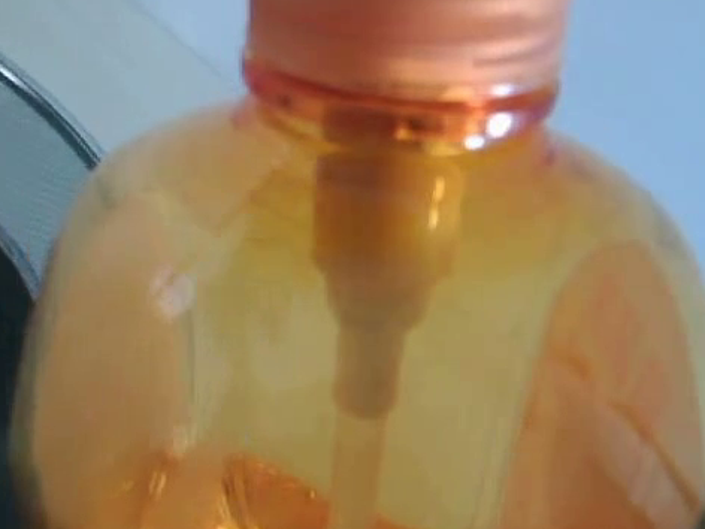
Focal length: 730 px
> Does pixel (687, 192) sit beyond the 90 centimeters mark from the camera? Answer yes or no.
no
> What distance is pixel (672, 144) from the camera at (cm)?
39.1 centimeters
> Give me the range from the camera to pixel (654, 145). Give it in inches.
15.5 inches
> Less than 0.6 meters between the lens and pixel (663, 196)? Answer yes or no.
yes
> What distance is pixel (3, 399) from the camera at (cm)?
17.8 centimeters
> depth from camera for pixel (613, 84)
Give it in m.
0.388 meters
